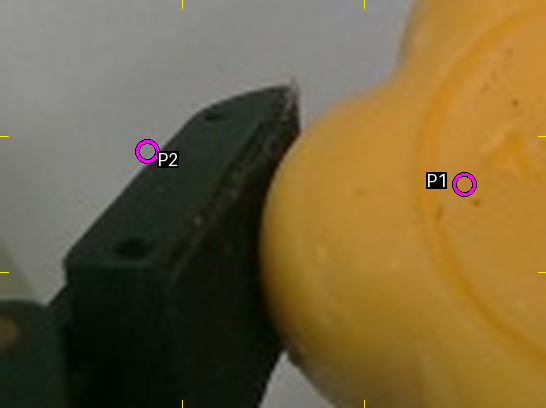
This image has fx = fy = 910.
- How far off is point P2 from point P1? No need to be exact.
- approx. 5 inches
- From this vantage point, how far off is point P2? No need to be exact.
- approx. 7 inches
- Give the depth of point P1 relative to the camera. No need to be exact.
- approx. 3 inches
